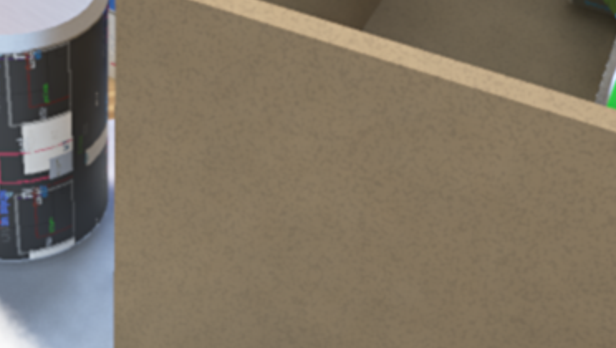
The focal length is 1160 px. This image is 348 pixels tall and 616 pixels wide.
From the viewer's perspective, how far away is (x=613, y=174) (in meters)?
0.296

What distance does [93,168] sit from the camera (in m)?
0.453

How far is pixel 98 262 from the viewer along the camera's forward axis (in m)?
0.468

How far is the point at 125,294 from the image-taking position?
1.308 feet
